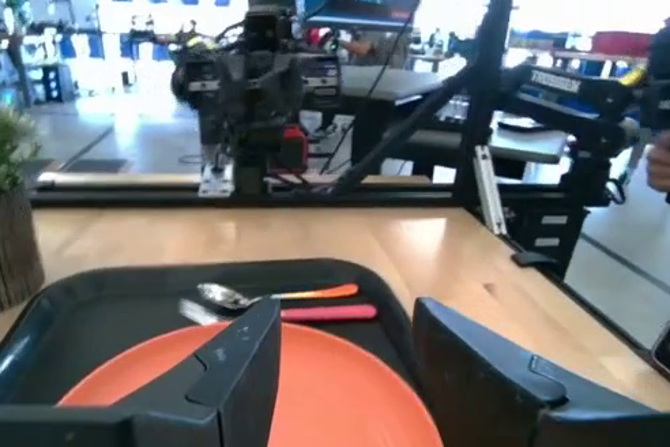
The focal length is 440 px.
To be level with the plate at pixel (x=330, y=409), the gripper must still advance 17 cm.
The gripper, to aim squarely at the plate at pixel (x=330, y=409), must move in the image down.
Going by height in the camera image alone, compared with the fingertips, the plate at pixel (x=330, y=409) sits lower.
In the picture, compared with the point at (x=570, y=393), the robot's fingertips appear higher.
